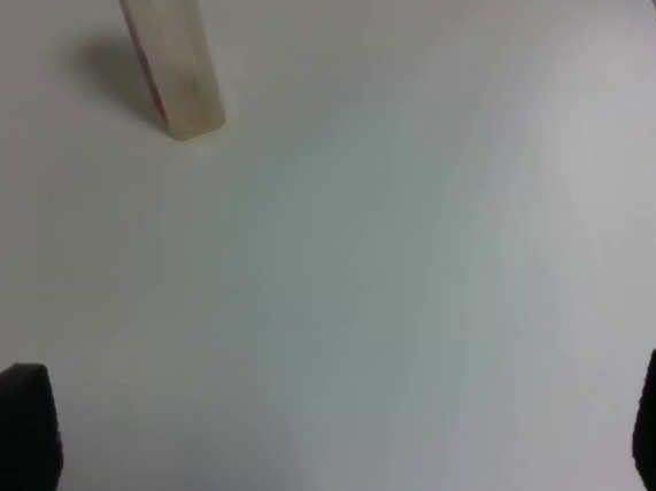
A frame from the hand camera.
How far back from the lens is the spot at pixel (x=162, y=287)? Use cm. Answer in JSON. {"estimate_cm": 44.7}
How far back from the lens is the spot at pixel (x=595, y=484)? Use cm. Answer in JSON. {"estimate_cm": 36.4}
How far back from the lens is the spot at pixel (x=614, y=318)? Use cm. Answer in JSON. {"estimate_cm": 42.6}
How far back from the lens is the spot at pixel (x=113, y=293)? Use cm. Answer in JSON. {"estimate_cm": 44.4}
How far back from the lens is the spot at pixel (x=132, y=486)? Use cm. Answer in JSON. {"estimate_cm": 36.8}
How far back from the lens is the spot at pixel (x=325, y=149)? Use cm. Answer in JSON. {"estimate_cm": 52.0}
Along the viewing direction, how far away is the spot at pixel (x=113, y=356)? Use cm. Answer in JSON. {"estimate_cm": 41.6}
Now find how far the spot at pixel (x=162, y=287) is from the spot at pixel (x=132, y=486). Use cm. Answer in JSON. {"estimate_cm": 12.8}
